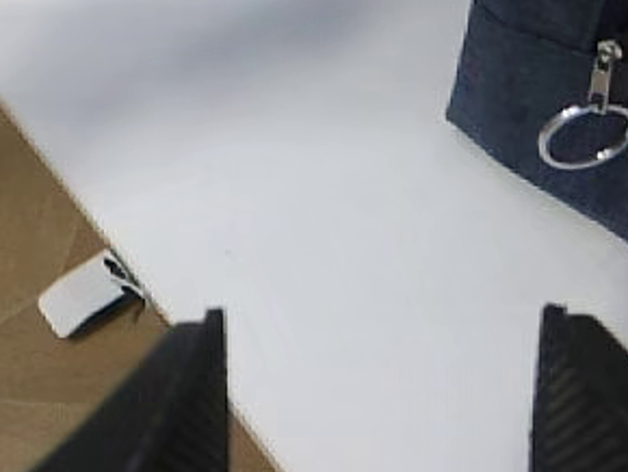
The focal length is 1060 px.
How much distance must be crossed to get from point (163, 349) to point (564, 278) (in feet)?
0.862

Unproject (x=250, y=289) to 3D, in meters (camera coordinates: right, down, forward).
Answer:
(-0.021, 0.018, 0.362)

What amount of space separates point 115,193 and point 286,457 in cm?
11.9

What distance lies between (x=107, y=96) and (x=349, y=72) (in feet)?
0.307

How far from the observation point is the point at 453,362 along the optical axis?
0.340m

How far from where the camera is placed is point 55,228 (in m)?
1.279

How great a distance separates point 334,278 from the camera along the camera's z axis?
36.1 centimetres

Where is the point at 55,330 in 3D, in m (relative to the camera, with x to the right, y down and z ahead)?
(-0.279, 0.101, 1.189)

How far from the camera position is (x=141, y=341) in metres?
1.188

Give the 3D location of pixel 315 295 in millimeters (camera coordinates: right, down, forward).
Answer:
(0, 20, 358)

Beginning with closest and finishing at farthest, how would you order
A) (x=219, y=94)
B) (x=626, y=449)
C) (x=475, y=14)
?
1. (x=626, y=449)
2. (x=475, y=14)
3. (x=219, y=94)

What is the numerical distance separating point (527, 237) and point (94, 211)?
0.154m

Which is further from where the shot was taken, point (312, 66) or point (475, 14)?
point (312, 66)

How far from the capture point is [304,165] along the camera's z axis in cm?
38.6

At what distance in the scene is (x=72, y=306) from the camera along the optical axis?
1.194 meters

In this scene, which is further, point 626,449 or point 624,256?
point 624,256

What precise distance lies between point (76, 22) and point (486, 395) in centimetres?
22.5

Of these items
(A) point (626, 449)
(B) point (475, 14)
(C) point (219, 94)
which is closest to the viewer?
(A) point (626, 449)

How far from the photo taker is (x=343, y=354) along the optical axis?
1.135ft

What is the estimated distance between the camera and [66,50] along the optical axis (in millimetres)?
426

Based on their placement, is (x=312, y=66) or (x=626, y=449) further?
(x=312, y=66)

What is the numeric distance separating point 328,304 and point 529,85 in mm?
101

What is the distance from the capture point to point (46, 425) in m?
1.149
